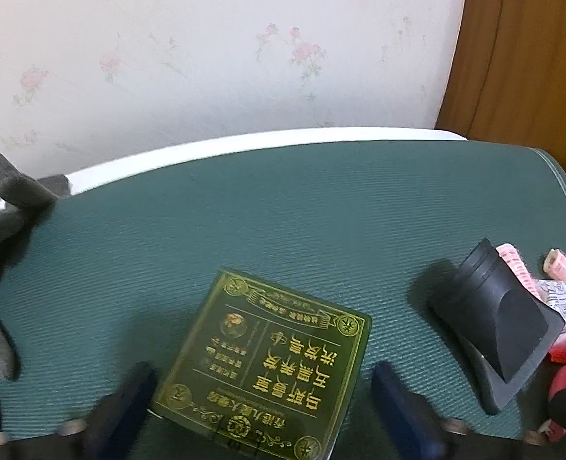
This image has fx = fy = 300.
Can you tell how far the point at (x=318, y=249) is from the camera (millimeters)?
170 mm
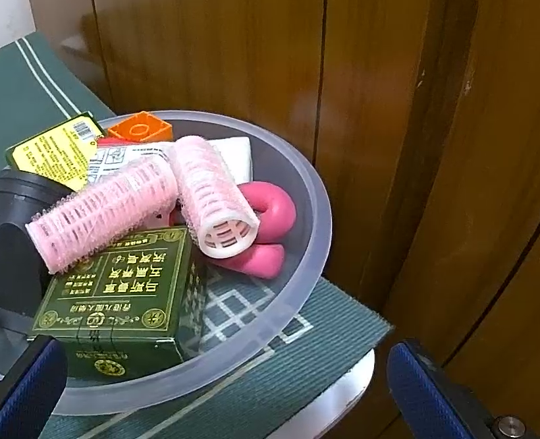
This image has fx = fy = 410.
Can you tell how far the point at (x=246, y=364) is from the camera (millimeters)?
178 mm
